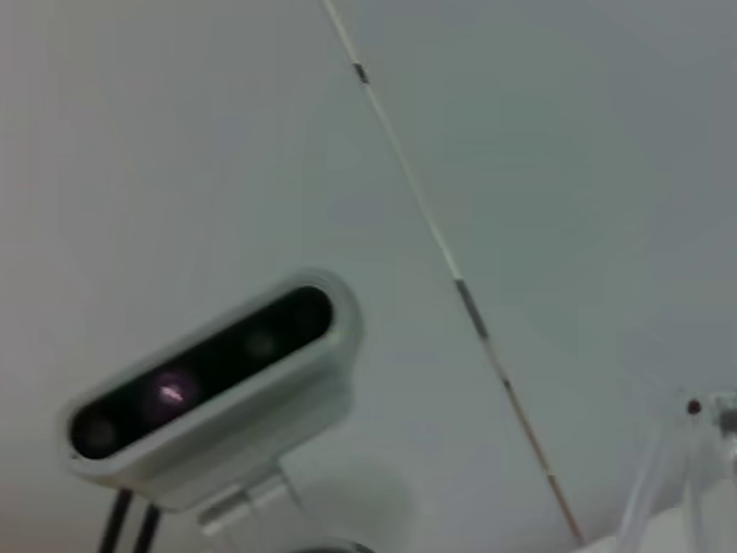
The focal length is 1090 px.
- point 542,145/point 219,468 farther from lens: Point 542,145.
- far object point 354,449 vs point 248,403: Point 354,449.
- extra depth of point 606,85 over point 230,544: 359 millimetres.
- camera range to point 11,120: 694 millimetres.
